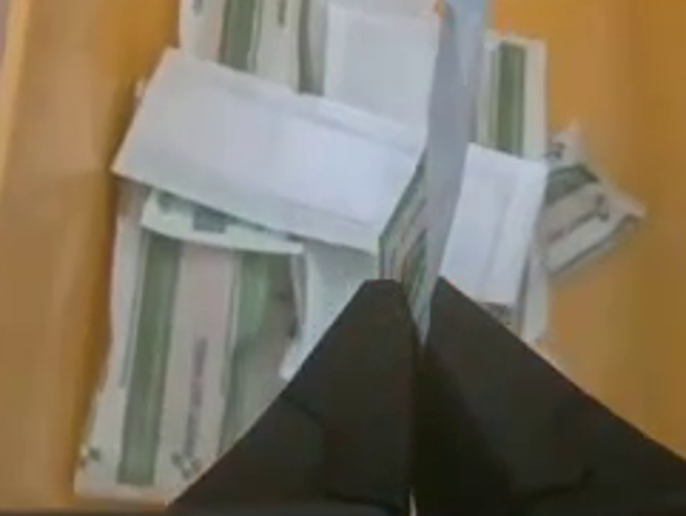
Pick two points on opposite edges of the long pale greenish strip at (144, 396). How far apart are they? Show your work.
Physical size ≈ 5.0 cm
Endpoints: (134, 486), (163, 237)
Apparent size = √((163 − 134)² + (486 − 237)²) = 251 px
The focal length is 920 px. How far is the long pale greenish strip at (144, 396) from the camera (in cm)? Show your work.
Depth = focal length × physical size / apparent size = 920 × 5.0 / 251 = 18.3 cm
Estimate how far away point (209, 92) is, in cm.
20.4
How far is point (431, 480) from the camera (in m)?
0.09
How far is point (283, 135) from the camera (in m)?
0.20
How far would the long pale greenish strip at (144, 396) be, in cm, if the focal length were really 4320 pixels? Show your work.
Depth = focal length × physical size / apparent size = 4320 × 5.0 / 251 = 86.1 cm
